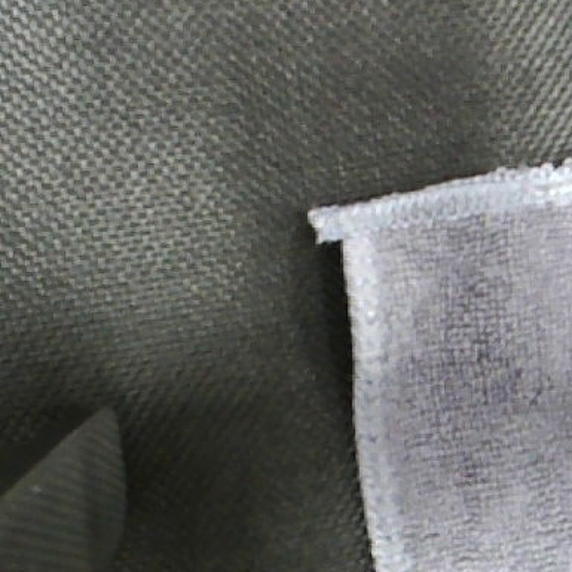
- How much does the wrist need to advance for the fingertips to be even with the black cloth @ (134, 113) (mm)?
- 24 mm
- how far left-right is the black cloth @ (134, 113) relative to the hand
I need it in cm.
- Left: 4.0 cm
